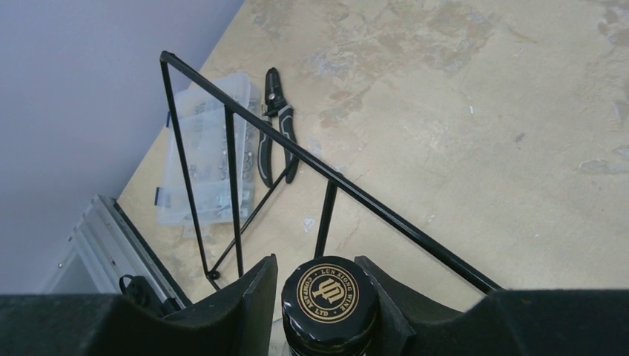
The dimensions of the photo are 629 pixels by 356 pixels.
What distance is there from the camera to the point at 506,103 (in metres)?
0.315

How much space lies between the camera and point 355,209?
14.04 inches

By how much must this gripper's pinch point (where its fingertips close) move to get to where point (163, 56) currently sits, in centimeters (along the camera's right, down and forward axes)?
(-10.7, -12.3, 7.7)

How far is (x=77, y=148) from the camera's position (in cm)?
50.6

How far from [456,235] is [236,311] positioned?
0.896ft

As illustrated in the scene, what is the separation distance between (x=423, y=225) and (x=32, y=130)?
0.542 m

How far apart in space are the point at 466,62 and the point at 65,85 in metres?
0.533

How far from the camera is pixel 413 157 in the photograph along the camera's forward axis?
0.343 meters

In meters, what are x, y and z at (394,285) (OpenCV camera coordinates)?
(0.023, 0.032, 0.097)

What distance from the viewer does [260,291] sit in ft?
0.321

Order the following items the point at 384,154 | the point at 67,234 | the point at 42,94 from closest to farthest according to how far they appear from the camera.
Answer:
the point at 384,154 → the point at 42,94 → the point at 67,234

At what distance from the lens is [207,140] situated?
0.465 metres

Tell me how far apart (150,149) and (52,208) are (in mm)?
182

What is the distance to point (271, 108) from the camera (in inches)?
17.25

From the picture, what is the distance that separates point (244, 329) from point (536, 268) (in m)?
0.283

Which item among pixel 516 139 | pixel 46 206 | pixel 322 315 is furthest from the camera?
pixel 46 206

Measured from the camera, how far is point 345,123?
39.1cm

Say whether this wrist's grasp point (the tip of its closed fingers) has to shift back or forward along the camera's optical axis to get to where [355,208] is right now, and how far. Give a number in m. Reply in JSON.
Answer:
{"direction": "forward", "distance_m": 0.210}

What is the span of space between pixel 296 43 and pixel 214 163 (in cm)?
20.8

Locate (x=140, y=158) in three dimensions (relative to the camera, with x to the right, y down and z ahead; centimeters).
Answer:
(-33.0, -4.3, 58.7)

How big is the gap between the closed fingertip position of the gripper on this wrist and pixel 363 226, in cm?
20.8

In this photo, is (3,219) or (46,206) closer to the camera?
(3,219)

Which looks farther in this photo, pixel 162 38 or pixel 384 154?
pixel 162 38

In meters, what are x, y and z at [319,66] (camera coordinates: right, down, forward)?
(-0.001, -0.155, 0.432)

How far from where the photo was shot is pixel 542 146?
292mm

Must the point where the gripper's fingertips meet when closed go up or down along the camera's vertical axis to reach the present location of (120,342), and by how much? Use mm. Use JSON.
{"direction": "up", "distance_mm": 19}

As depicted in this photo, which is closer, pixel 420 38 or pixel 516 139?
pixel 516 139
